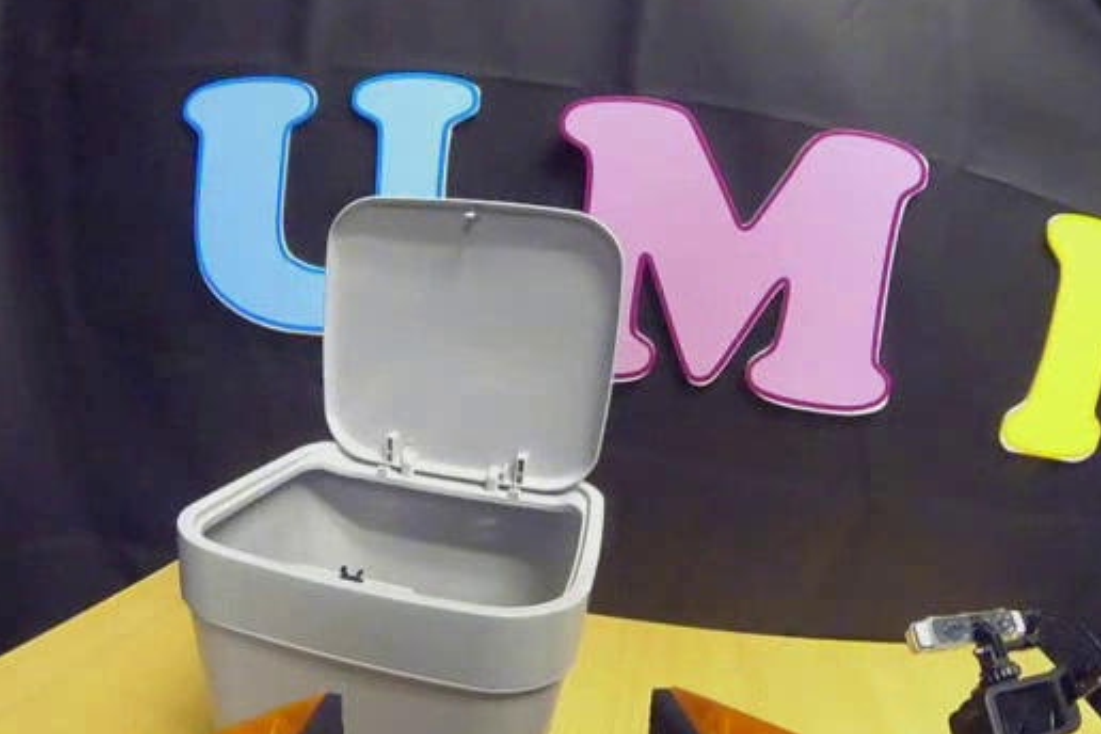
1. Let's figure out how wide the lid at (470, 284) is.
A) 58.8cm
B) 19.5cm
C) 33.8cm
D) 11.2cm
B)
